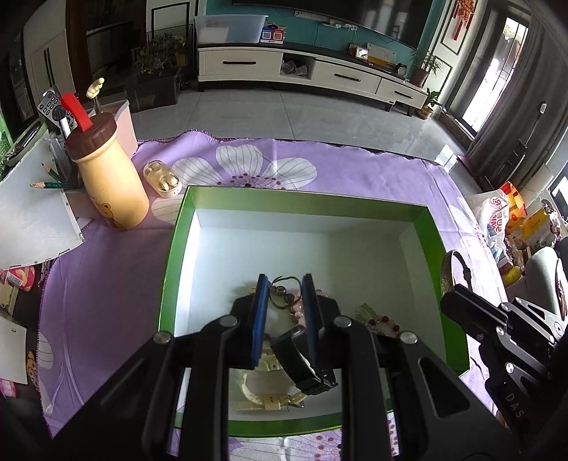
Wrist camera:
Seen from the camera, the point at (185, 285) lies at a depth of 0.186 metres.
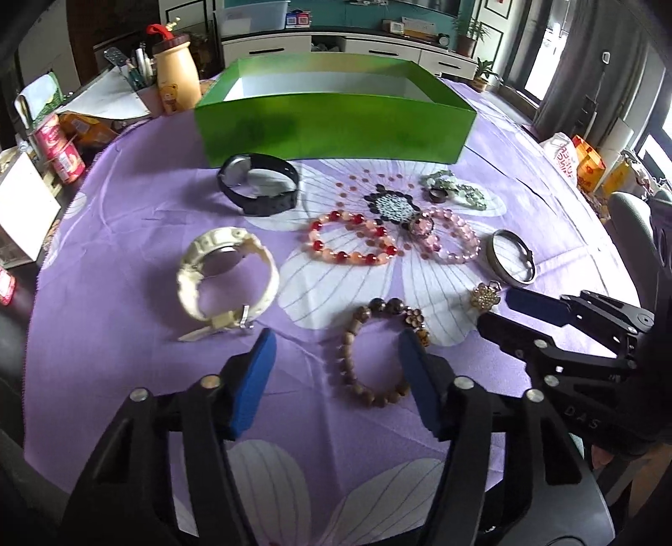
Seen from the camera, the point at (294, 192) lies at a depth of 0.192 metres.
